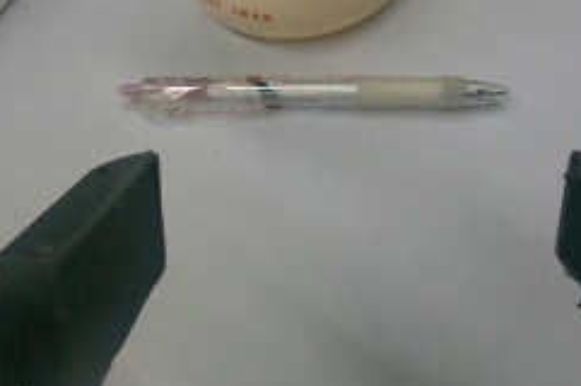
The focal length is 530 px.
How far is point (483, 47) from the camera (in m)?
0.203
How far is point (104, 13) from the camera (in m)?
0.249
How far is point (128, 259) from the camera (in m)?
0.082
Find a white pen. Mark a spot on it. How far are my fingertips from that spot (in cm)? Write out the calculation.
Where the fingertips would meet: pixel (353, 188), depth ≈ 11.2 cm
White pen: pixel (177, 95), depth ≈ 20.0 cm
Forward = object depth - fingertip depth = 20.0 - 11.2 = 8.8 cm
Right of the fingertips ≈ -6.0 cm
Down from the fingertips ≈ -2.9 cm
Distance = √(forward² + right² + down²) = √(8.8² + (-6.0)² + (-2.9)²) = 11.0 cm
